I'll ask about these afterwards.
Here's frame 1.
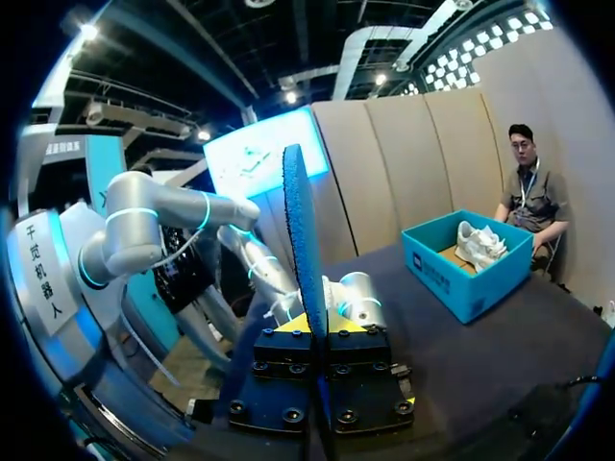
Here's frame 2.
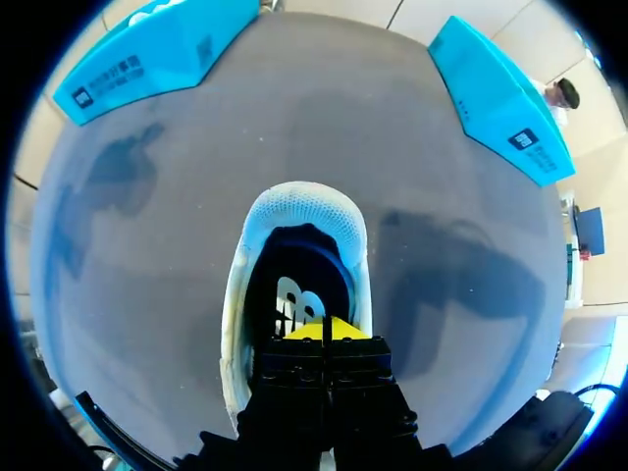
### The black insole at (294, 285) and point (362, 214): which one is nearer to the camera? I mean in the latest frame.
the black insole at (294, 285)

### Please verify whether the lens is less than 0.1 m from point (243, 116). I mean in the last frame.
no

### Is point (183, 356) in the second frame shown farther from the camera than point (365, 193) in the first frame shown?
no

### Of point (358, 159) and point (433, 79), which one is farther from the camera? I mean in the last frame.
point (433, 79)

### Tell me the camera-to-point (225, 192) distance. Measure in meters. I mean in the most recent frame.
approximately 0.17 m

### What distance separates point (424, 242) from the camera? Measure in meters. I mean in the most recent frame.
approximately 0.20 m

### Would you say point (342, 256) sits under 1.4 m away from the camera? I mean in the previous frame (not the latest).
no

